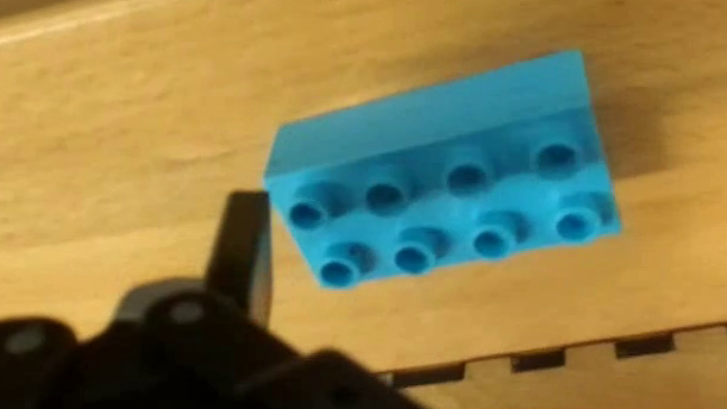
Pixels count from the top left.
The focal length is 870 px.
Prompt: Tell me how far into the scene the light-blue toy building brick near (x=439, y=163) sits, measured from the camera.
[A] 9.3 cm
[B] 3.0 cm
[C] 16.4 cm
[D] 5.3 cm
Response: [C] 16.4 cm

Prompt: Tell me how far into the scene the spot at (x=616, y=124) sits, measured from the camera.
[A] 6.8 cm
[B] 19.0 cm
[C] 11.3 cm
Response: [B] 19.0 cm

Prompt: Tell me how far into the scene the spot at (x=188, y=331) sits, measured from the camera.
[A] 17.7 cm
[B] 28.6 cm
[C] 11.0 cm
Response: [C] 11.0 cm

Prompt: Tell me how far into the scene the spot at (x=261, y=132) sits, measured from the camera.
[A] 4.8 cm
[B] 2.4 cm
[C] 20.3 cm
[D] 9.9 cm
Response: [C] 20.3 cm

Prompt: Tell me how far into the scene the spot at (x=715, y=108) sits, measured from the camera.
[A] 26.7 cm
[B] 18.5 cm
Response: [B] 18.5 cm

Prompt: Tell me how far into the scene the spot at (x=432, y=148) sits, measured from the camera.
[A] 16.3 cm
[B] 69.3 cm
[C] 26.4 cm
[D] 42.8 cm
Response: [A] 16.3 cm

